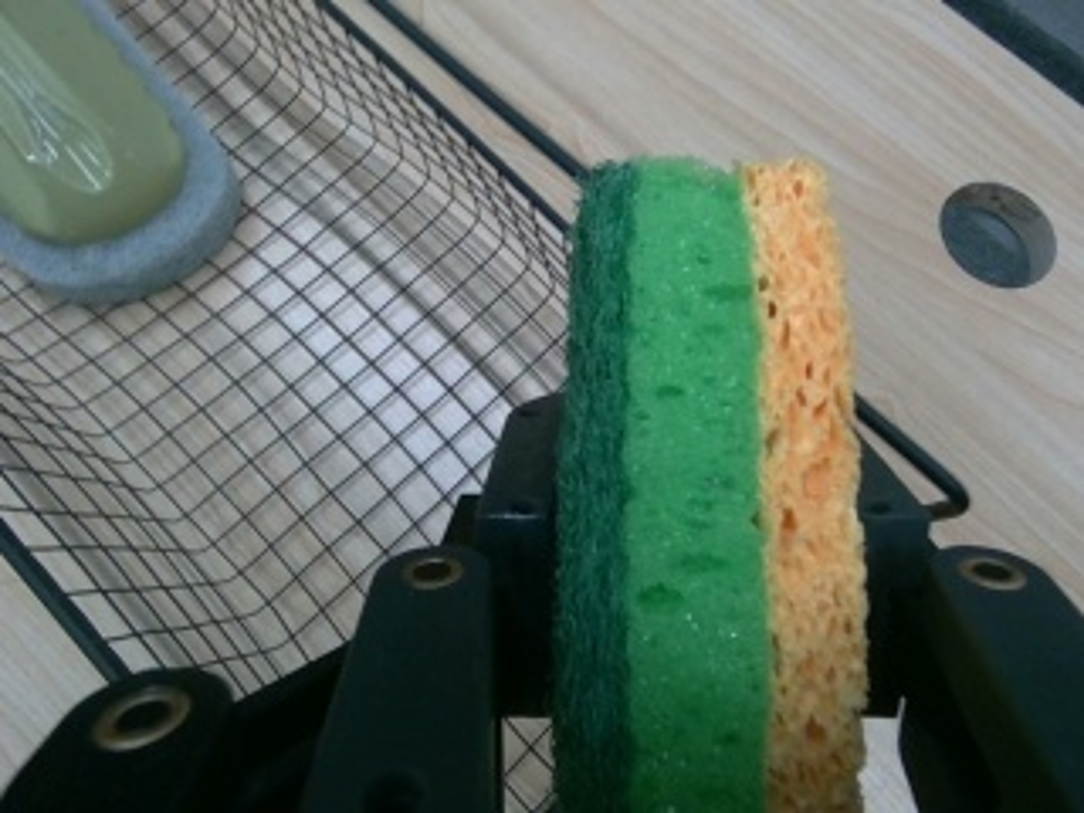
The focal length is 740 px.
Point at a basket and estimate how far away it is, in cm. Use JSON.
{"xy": [198, 445], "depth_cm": 24.3}
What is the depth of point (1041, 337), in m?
0.286
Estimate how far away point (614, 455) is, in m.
0.064
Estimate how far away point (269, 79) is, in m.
0.290
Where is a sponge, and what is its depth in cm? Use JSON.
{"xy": [713, 685], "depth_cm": 5.9}
